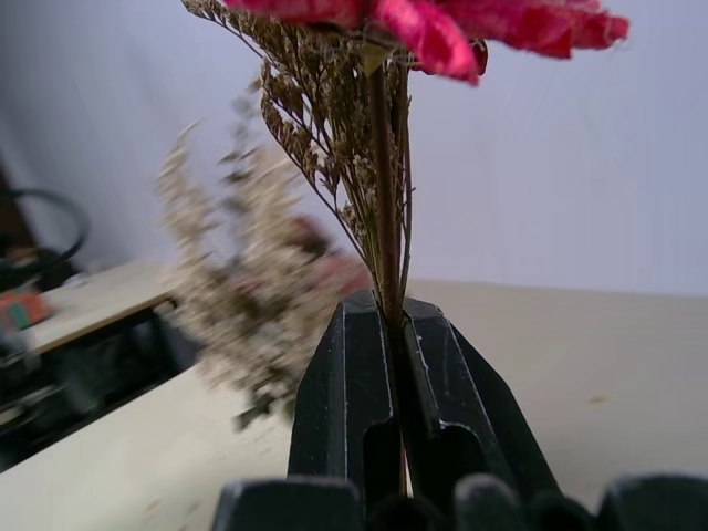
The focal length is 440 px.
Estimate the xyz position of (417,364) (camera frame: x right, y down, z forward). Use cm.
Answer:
(1.1, 1.6, 6.9)

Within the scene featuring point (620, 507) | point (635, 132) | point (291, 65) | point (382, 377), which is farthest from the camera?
point (635, 132)

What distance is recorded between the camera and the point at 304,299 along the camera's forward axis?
0.23 m

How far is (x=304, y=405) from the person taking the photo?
0.214 feet

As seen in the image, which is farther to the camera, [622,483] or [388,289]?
[388,289]

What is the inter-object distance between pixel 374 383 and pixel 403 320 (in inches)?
0.69

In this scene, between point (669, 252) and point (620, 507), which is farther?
point (669, 252)

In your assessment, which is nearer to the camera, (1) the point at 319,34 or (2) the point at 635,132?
(1) the point at 319,34

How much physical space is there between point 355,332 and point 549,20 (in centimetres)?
5.3

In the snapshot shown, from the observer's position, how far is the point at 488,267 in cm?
76.7

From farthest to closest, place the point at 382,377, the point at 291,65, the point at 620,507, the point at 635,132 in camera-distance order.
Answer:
1. the point at 635,132
2. the point at 291,65
3. the point at 382,377
4. the point at 620,507

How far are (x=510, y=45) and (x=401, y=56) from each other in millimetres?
17

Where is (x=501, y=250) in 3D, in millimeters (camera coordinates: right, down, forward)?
(260, -24, 739)

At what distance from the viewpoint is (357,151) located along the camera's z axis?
0.08 meters

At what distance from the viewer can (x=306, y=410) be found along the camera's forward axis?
64 mm

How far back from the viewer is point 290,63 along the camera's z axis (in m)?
0.09

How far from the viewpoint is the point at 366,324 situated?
0.08 m

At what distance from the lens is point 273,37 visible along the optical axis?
0.09m

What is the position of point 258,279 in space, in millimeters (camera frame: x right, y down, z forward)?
(-54, 9, 263)

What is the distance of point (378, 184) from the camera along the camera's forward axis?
0.08m

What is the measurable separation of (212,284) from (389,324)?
20.6cm

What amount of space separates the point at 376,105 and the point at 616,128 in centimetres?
60.5
